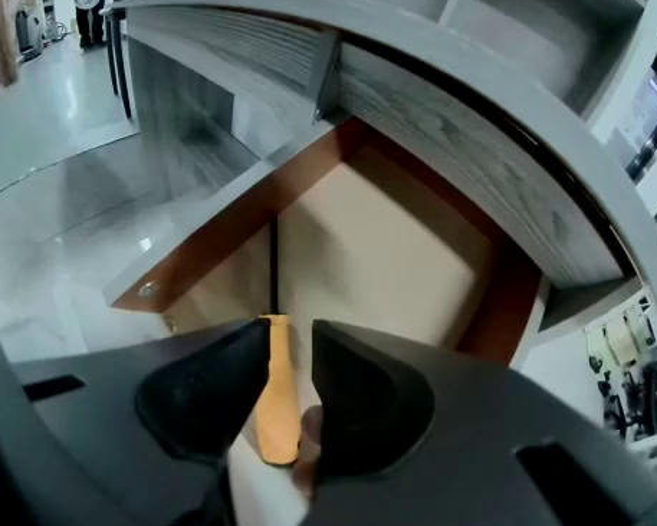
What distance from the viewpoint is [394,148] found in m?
0.182

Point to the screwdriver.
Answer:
(273, 395)

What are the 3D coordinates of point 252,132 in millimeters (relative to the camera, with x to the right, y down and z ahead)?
(-230, -396, 556)

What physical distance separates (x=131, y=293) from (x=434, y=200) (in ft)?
0.796

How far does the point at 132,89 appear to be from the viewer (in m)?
0.310

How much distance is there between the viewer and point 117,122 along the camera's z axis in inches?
17.63

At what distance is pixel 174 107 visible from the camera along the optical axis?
441mm

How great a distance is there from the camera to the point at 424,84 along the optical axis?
3.16 inches

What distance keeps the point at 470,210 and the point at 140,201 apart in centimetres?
102.1

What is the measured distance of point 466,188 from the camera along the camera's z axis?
12.2 cm

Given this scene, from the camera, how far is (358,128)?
0.156 meters

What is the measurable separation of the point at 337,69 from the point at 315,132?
0.142ft

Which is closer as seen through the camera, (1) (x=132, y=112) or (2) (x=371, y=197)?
(2) (x=371, y=197)

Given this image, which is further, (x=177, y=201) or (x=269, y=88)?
(x=177, y=201)

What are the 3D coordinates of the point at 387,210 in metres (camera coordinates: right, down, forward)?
(0.051, -0.043, 0.180)

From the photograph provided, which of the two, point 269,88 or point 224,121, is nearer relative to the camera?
point 269,88

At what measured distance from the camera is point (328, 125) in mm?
128

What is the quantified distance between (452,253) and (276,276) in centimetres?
14.7

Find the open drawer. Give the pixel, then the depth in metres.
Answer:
(406, 236), 0.177 metres
